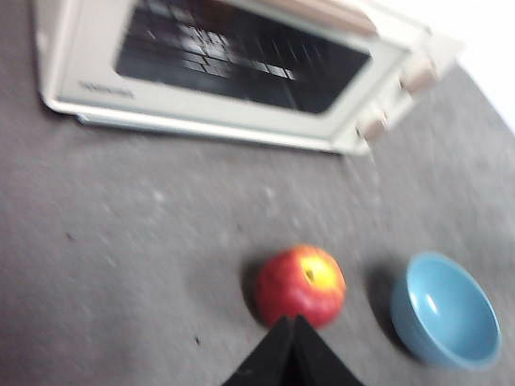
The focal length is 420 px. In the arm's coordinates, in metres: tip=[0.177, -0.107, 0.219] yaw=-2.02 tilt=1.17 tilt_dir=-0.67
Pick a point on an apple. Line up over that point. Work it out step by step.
Apple: at (302, 283)
Going straight down, the gripper lands: below the picture
Offset right in the picture ≈ 0.082 m
Offset up in the picture ≈ 0.133 m
Picture right, in the arm's axes = (cos(yaw), sin(yaw)) = (cos(-2.02), sin(-2.02)) = (-0.434, -0.901)
Picture up, in the arm's axes = (-sin(yaw), cos(yaw)) = (0.901, -0.434)
Move = offset right * picture right + offset up * picture up = 0.082 * (-0.434, -0.901) + 0.133 * (0.901, -0.434) = (0.084, -0.132) m
Goal = tip + move = (0.177, -0.107) + (0.084, -0.132) = (0.261, -0.239) m
Distance to move = sqrt(0.084^2 + (-0.132)^2) = 0.156 m
Lined up before the move (within 0.02 m)? 0.156 >= 0.02, so no
